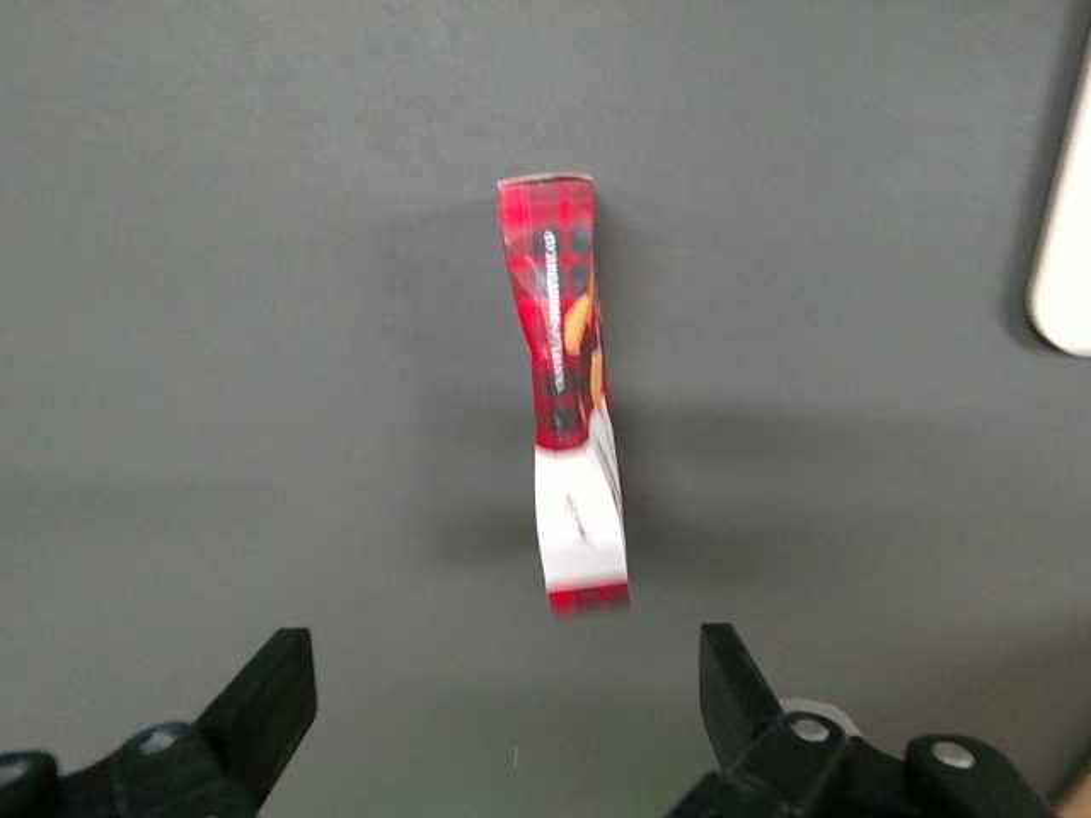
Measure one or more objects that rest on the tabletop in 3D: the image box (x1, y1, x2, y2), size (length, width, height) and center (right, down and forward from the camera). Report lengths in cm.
1. red shortbread packet: [498, 174, 629, 614]; [21.4, 4.6, 8.7]; [1.1, -1.0, 35.8] cm

